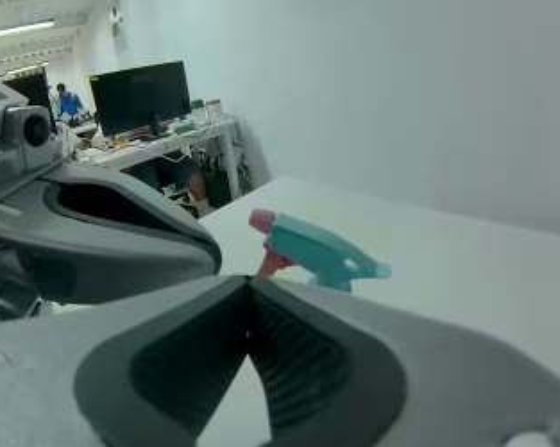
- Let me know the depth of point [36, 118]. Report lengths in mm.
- Close to 108 millimeters.
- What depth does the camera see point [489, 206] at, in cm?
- It's 100.1 centimeters away.
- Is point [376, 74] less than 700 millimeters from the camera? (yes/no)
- no
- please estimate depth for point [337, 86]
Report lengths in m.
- About 1.167 meters.
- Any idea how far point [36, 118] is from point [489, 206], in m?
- Roughly 1.335 meters.
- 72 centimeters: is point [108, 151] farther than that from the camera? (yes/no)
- yes
